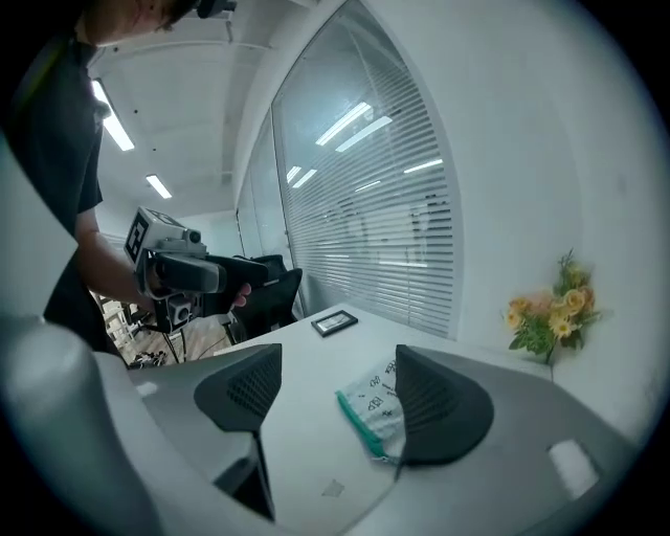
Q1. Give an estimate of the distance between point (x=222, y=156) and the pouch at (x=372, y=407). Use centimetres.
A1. 456.0

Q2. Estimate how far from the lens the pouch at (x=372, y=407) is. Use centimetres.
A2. 23.1

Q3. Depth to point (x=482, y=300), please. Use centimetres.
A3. 30.6

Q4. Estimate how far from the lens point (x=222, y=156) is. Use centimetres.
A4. 270.6

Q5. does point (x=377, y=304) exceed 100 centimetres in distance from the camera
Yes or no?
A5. no

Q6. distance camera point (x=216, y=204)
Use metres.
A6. 3.661

